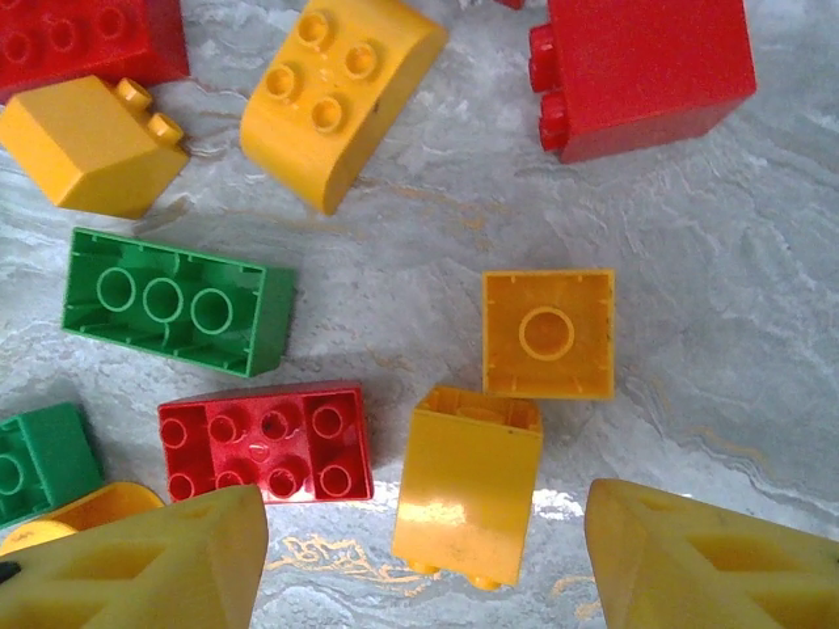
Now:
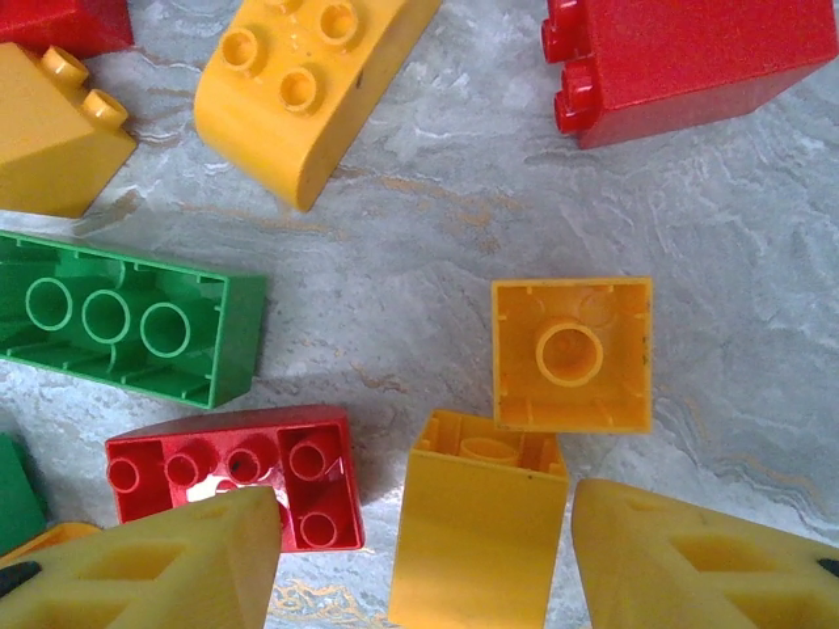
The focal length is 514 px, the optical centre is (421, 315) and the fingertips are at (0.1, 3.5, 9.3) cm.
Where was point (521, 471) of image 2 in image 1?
[504, 428]
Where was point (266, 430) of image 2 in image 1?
[293, 397]
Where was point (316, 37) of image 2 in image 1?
[342, 72]
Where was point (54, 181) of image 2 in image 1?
[121, 188]
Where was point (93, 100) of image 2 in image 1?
[157, 121]
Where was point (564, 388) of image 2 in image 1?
[541, 362]
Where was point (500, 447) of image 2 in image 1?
[490, 414]
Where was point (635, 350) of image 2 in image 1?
[600, 330]
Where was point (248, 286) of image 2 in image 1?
[280, 276]
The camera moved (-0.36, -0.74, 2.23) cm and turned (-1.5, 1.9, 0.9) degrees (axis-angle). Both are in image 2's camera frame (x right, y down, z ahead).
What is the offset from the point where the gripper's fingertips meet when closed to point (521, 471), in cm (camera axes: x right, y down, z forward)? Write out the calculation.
Same point in image 1: (504, 428)
Lens distortion: small
Without the rotation = (504, 428) rotated by (1.5, -1.9, -0.9) degrees = (488, 412)
Parallax in y = 412 - 471 = -59 px
Pixels from centre = 412 - 315 = 97 px
Depth = (focal length × move down - pixels from centre × move ahead) / parallax = (514 × (-0.74) - 97 × 2.23) / (-59) = (-380.36 - 216.31) / (-59) = -596.67 / (-59) = 10.1 cm
Right of the camera = (x - centre x) × depth / focal length = (521 - 421) × 10.1 / 514 = 2.0 cm
Down from the camera = (y - centre y) × depth / focal length = (471 - 315) × 10.1 / 514 = 3.1 cm
Offset = (right, down, depth) - fingertips = (2.0, 3.1, 10.1) - (0.1, 3.5, 9.3) = (1.9, -0.4, 0.8) cm
Between the fingers? maybe
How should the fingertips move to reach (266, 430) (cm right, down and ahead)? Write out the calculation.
Same point in image 1: (293, 397)
Lens distortion: small
Without the rotation = (293, 397) rotated by (1.5, -1.9, -0.9) degrees = (276, 386)
Parallax in y = 386 - 430 = -44 px
Pixels from centre = 386 - 315 = 71 px
Depth = (focal length × move down - pixels from centre × move ahead) / parallax = (514 × (-0.74) - 71 × 2.23) / (-44) = (-380.36 - 158.33) / (-44) = -538.69 / (-44) = 12.2 cm
Right of the camera = (x - centre x) × depth / focal length = (266 - 421) × 12.2 / 514 = -3.7 cm
Down from the camera = (y - centre y) × depth / focal length = (430 - 315) × 12.2 / 514 = 2.7 cm
Offset = (right, down, depth) - fingertips = (-3.7, 2.7, 12.2) - (0.1, 3.5, 9.3) = (-3.8, -0.8, 2.9) cm
Between the fingers? no
